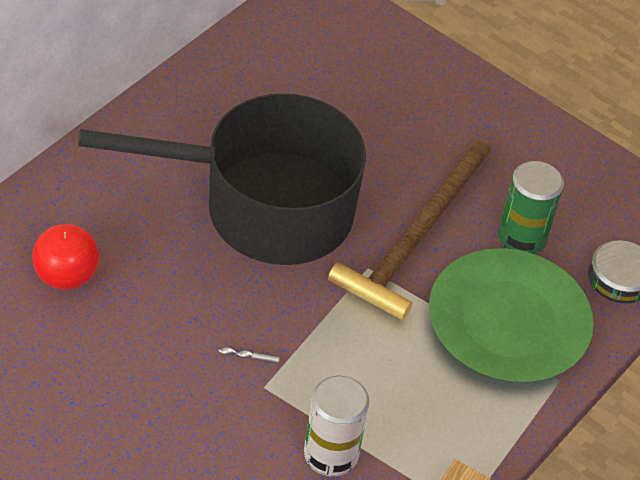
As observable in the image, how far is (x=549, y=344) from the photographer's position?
223.3 cm

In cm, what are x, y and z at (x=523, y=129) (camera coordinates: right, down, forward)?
(28.6, -15.5, 247.3)

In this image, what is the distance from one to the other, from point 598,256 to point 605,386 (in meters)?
0.183

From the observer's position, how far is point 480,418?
2157 mm

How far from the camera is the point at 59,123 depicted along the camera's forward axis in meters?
2.360

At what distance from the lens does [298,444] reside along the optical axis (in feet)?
6.926

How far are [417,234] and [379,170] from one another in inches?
5.47

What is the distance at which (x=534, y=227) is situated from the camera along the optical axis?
2.277m

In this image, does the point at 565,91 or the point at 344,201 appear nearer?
the point at 344,201

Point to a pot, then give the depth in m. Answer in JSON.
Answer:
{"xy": [273, 171], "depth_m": 2.376}

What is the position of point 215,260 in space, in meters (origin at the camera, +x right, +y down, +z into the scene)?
(-0.135, 0.026, 2.276)

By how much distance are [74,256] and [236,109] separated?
298 millimetres

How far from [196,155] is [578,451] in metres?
1.043

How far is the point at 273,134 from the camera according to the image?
7.770 feet

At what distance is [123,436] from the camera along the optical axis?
6.876 ft

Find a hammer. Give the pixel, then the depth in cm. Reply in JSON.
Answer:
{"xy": [409, 240], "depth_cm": 229.3}

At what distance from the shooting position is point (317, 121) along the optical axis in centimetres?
233.9

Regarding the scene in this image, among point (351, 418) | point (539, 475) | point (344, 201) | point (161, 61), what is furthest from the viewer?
point (539, 475)

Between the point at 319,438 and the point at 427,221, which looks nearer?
the point at 319,438
